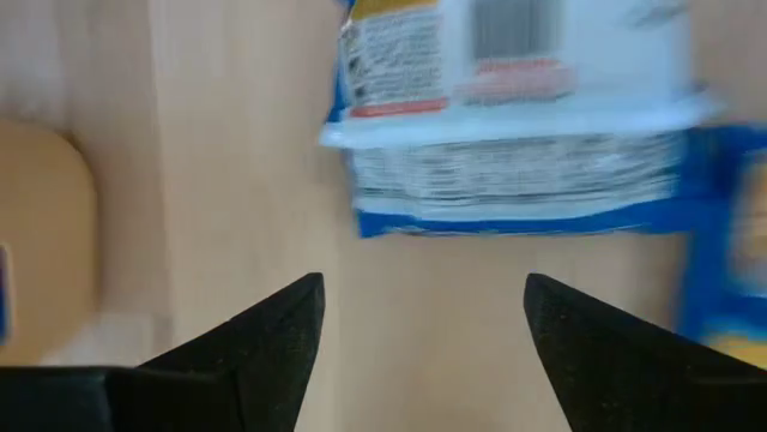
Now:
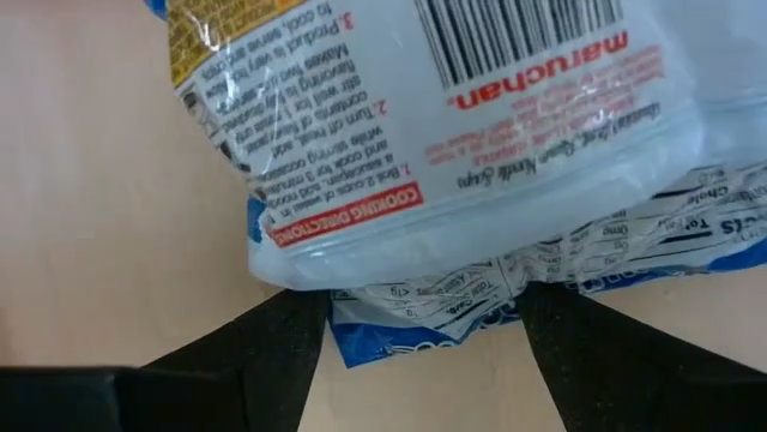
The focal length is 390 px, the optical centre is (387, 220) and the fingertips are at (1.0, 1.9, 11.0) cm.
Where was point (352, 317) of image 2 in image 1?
[369, 209]
